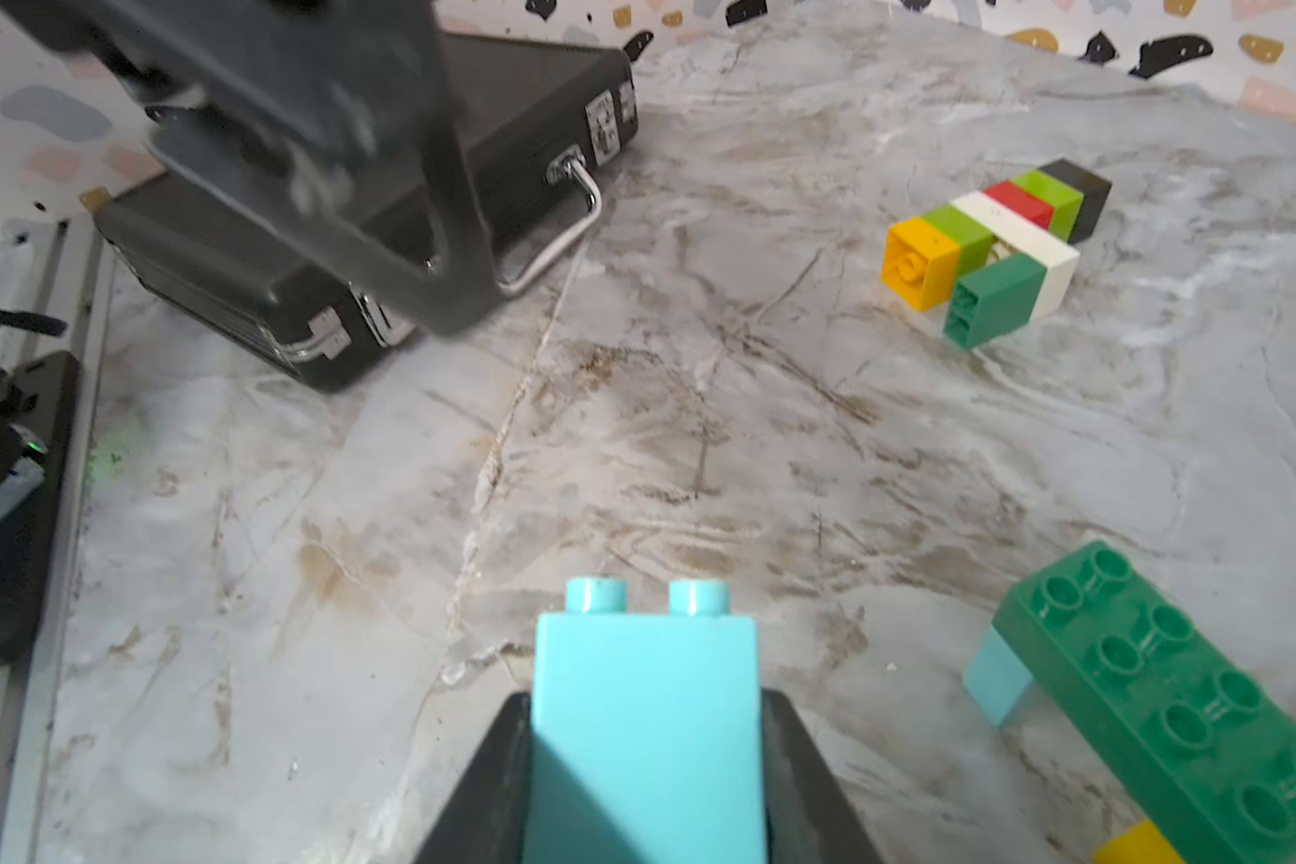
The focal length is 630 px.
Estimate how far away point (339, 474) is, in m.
0.297
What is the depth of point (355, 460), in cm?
30.2
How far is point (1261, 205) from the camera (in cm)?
35.1
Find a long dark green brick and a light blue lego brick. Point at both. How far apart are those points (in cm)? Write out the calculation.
Long dark green brick: pixel (1173, 713), depth ≈ 14.2 cm
Light blue lego brick: pixel (647, 684), depth ≈ 8.8 cm
Offset across the image ≈ 12.3 cm
Depth offset = 14.2 − 8.8 = 5.4 cm
Total distance = √(offset across the image² + depth offset²) = √(12.3² + 5.4²) = 13.4 cm
